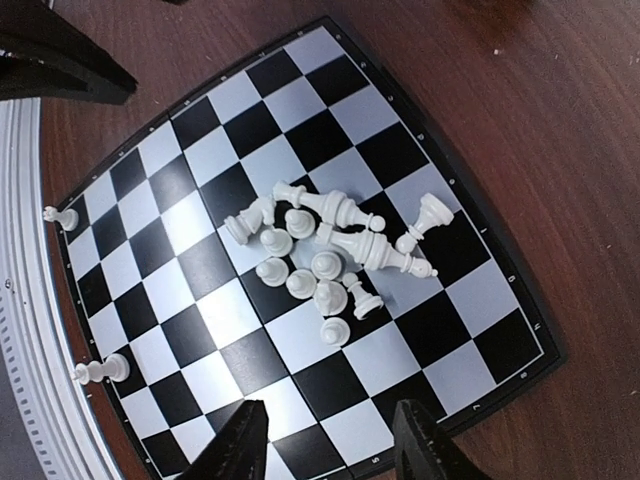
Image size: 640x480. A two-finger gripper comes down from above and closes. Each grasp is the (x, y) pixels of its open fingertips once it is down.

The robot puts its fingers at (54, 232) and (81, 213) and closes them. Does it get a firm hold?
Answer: Yes

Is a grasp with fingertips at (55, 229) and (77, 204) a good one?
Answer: Yes

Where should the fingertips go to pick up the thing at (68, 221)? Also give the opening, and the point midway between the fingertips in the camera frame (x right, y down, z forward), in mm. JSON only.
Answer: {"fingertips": [[59, 197], [78, 241]], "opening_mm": 51, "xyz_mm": [-201, -15, 213]}

